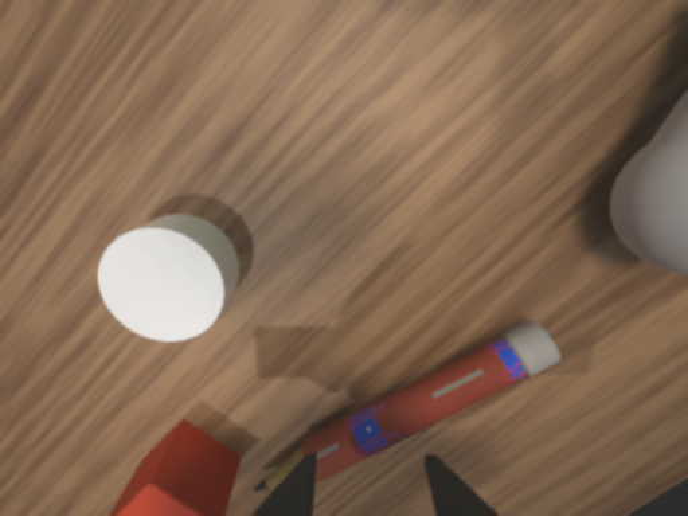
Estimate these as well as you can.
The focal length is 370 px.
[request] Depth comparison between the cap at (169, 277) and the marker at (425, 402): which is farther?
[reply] marker
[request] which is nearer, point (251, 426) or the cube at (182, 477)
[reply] cube at (182, 477)
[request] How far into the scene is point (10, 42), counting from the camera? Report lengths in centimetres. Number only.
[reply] 10.4
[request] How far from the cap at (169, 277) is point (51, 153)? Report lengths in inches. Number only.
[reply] 2.2
